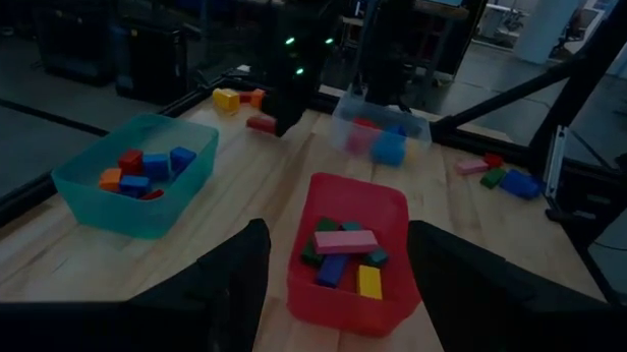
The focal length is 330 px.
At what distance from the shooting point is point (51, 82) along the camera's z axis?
2477 millimetres

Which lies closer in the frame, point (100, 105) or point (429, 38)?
point (100, 105)

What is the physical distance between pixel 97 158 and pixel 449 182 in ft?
1.851

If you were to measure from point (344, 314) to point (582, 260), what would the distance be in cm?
41.6

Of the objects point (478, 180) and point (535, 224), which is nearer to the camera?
point (535, 224)

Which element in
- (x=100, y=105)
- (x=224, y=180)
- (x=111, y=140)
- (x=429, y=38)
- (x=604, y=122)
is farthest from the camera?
(x=604, y=122)

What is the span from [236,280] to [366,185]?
0.378m

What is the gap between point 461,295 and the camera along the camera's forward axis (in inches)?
2.99

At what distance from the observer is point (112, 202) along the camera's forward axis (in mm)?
348

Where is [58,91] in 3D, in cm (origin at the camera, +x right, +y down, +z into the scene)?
(-187.1, -62.4, 239.5)

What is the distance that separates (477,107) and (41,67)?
3.302 meters

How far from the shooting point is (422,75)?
3.422m

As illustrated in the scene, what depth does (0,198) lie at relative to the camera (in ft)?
1.212

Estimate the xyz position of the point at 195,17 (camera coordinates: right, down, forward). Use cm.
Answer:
(-126.3, -169.9, 353.2)

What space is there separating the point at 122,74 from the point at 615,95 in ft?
21.333

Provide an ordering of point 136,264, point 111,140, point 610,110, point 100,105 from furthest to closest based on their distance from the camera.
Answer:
point 610,110 → point 100,105 → point 111,140 → point 136,264

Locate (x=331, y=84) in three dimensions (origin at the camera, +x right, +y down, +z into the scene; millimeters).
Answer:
(168, -861, 3129)

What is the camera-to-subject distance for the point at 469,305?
73 millimetres

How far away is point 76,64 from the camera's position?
2.561 metres

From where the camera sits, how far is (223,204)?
0.453 meters

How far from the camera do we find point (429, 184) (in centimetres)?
59.5

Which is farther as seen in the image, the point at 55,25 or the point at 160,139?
the point at 55,25

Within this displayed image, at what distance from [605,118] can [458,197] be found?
189.80 inches
